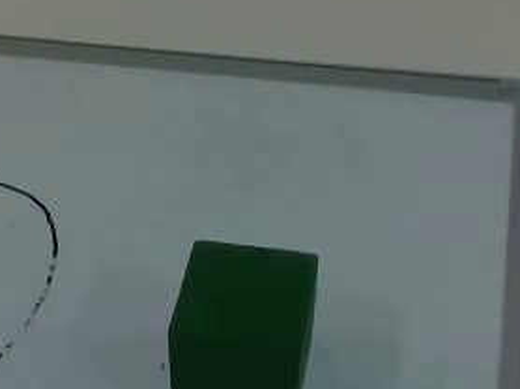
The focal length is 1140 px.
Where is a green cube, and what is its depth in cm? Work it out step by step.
Position in the image: (240, 333)
Edges: (172, 319), (309, 342)
Size in the image = sqrt((309 - 172)^2 + (342 - 319)^2) = 139 px
Actual size ≈ 5.0 cm
Distance from the camera = focal length * actual size / size in the image = 1140 * 5.0 / 139 = 41.0 cm
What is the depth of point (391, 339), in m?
0.468
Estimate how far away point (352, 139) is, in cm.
54.9
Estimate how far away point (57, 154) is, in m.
0.555
